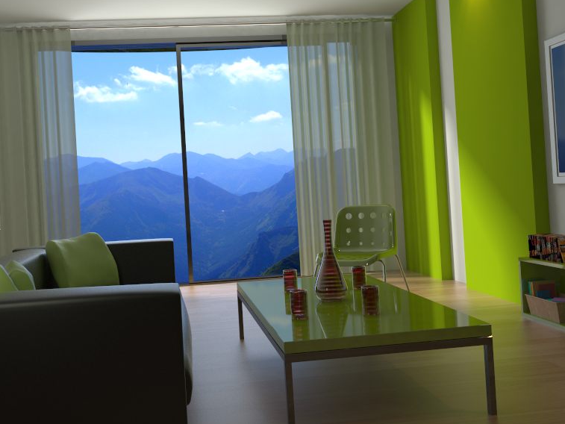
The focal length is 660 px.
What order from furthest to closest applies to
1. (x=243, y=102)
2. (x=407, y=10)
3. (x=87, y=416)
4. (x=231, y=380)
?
(x=243, y=102) → (x=407, y=10) → (x=231, y=380) → (x=87, y=416)

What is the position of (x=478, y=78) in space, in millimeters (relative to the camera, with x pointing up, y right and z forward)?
(1025, 1506, 5127)

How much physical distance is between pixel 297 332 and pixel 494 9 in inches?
129

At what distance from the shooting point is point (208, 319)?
188 inches

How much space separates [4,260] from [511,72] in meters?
3.51

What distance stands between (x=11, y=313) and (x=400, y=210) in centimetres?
546

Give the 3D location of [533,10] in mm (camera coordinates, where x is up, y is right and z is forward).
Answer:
(1350, 1680, 4473)

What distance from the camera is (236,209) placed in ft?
42.2

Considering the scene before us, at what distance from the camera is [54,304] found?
6.28 ft

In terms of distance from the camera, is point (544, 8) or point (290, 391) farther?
point (544, 8)

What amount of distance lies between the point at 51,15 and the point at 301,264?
3383 mm

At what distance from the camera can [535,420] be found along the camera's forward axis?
2535 mm

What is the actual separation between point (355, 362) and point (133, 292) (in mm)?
1773

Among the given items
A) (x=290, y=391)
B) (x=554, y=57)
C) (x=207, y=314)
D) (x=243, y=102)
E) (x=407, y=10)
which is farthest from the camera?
(x=243, y=102)

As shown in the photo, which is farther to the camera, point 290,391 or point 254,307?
point 254,307

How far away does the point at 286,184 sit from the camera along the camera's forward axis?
12.8 meters

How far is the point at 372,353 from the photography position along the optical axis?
2524mm

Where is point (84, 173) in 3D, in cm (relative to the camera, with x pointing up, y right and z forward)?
(71, -369, 1216)

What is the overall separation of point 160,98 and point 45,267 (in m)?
9.10

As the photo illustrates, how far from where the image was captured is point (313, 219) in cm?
665

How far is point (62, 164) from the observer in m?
6.21

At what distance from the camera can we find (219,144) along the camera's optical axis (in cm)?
1279

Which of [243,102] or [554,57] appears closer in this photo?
[554,57]
